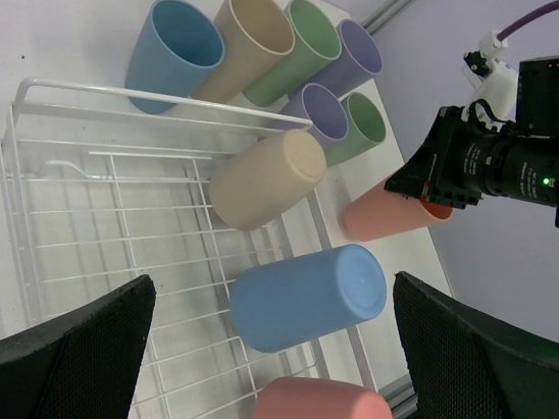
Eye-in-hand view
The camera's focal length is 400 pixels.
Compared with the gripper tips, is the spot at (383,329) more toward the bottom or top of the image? Bottom.
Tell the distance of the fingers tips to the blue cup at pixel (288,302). 18.2 centimeters.
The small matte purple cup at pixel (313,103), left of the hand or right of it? Right.
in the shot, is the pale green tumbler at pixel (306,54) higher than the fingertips Yes.
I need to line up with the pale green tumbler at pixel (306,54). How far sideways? Right by 3.9 centimeters.
